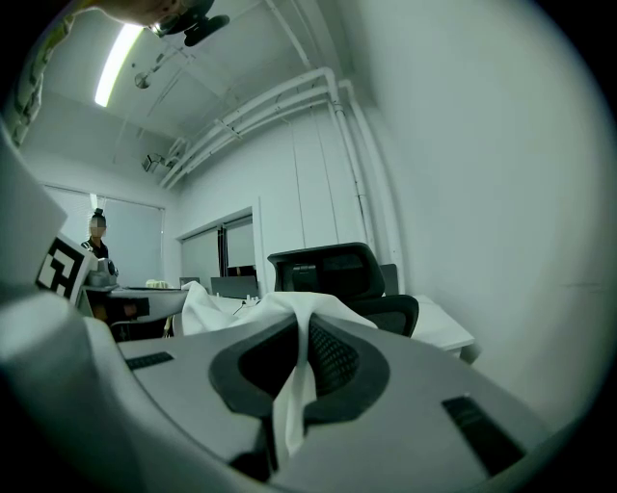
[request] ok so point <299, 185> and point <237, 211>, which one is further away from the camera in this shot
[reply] point <237, 211>
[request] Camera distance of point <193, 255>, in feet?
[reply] 7.2
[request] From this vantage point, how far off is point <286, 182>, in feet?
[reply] 4.7
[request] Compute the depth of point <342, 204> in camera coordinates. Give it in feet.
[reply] 4.0
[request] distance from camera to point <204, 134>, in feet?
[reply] 5.8
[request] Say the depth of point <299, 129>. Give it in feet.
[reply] 4.7
